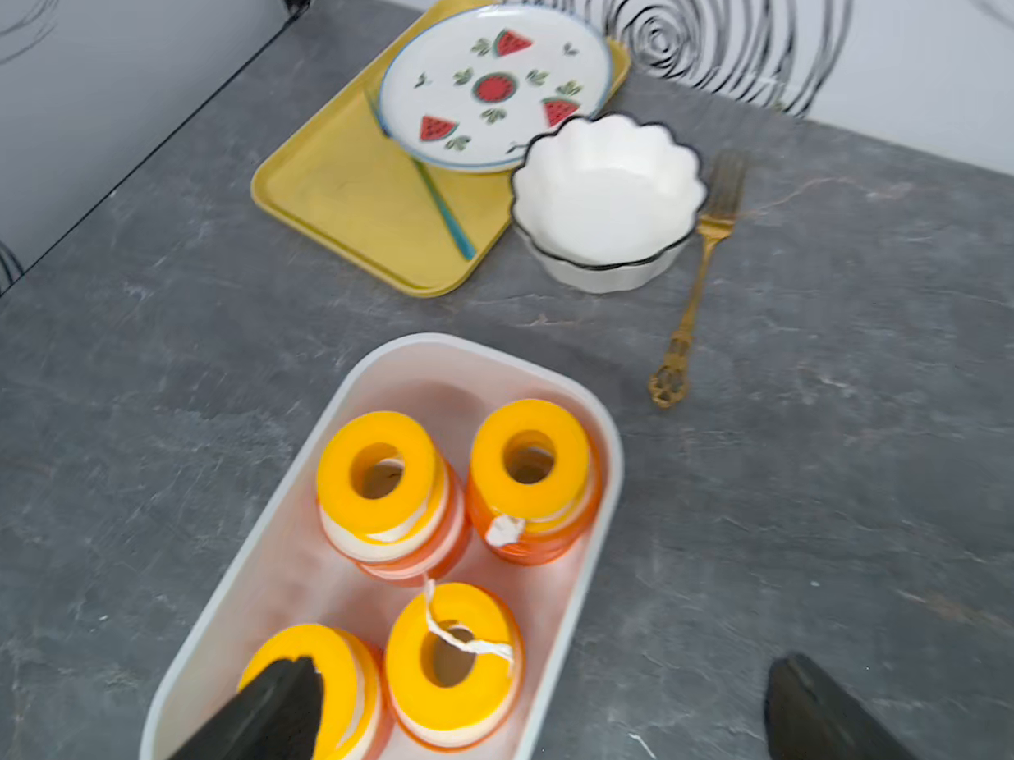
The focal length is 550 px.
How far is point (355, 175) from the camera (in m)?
0.477
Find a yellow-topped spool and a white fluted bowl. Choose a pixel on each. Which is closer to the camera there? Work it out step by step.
Yellow-topped spool: pixel (456, 691), depth ≈ 25.1 cm
White fluted bowl: pixel (609, 192), depth ≈ 43.6 cm
Compare the depths: 25.1 < 43.6
Answer: yellow-topped spool
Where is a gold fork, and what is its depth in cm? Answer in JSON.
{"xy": [669, 383], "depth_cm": 36.5}
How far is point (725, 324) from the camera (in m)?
0.385
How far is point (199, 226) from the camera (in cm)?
46.9
